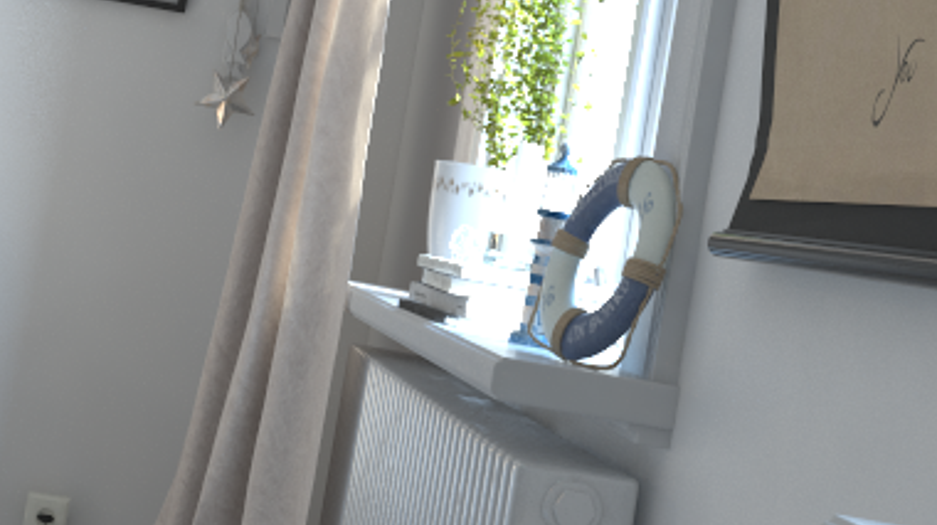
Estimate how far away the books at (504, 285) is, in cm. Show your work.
Endpoints: (420, 271), (617, 284)
True size ≈ 25.1 cm
Apparent size = sqrt((617 - 420)^2 + (284 - 271)^2) = 197 px
Focal length ≈ 2190 px
Depth = focal length * true size / apparent size = 2190 * 25.1 / 197 = 279.0 cm
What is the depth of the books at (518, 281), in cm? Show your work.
Endpoints: (418, 267), (601, 270)
True size ≈ 23.2 cm
Apparent size = sqrt((601 - 418)^2 + (270 - 267)^2) = 183 px
Depth = focal length * true size / apparent size = 2190 * 23.2 / 183 = 277.6 cm
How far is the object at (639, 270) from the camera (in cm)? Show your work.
Endpoints: (634, 157), (580, 362)
True size ≈ 22.2 cm
Apparent size = sqrt((634 - 580)^2 + (362 - 157)^2) = 212 px
Depth = focal length * true size / apparent size = 2190 * 22.2 / 212 = 229.3 cm
